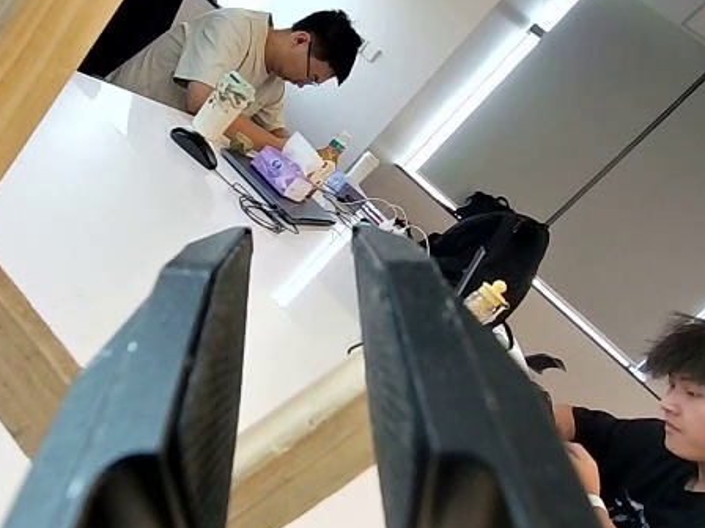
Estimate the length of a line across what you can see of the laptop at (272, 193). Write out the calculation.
Real size: about 24.6 cm
Endpoints: (231, 166), (320, 225)
Size in the image = sqrt((320 - 231)^2 + (225 - 166)^2) = 107 px
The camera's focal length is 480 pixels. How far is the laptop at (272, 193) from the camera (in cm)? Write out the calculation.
Distance from the camera = focal length * real size / size in the image = 480 * 24.6 / 107 = 110.4 cm
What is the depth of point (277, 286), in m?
0.698
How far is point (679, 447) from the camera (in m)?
0.833
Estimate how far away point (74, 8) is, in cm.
14.4
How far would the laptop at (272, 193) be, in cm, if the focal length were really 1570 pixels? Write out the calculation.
Distance from the camera = focal length * real size / size in the image = 1570 * 24.6 / 107 = 361.0 cm
